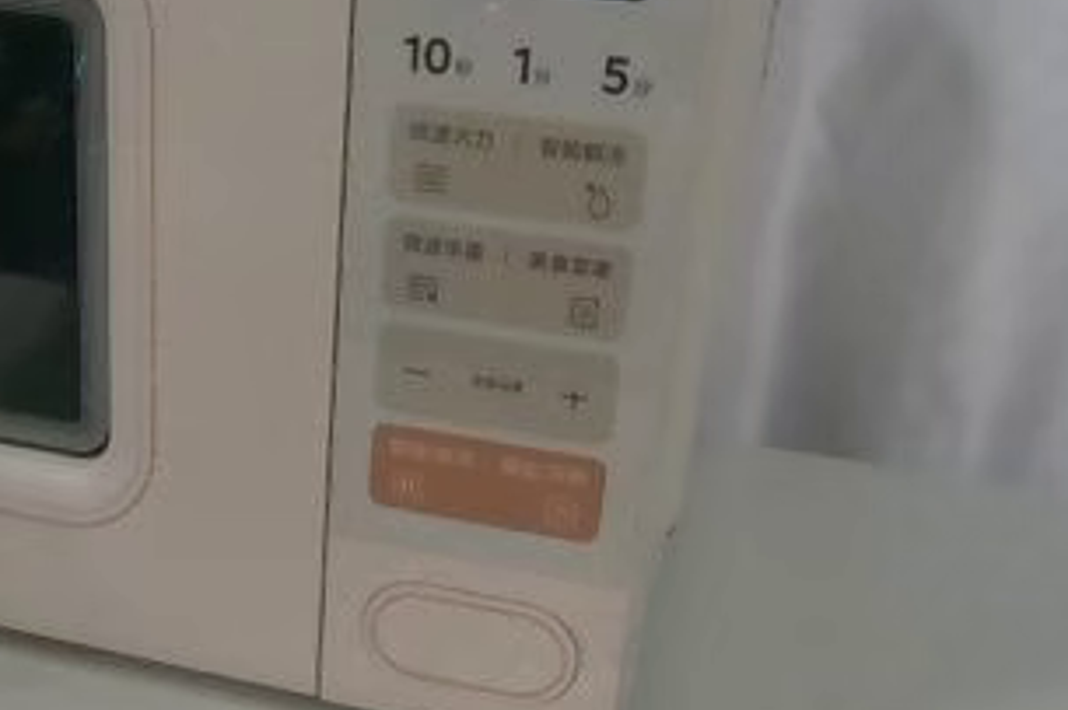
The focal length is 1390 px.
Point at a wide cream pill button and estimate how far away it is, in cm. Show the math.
Location: (477, 634)
Edges: (364, 621), (577, 664)
Span in pixels = √((577 − 364)² + (664 − 621)²) = 217 px
Actual span ≈ 5.7 cm
Depth = focal length × actual span / span in pixels = 1390 × 5.7 / 217 = 36.5 cm
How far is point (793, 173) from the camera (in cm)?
63.6
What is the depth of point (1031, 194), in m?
0.612
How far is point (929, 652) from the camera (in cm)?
45.2
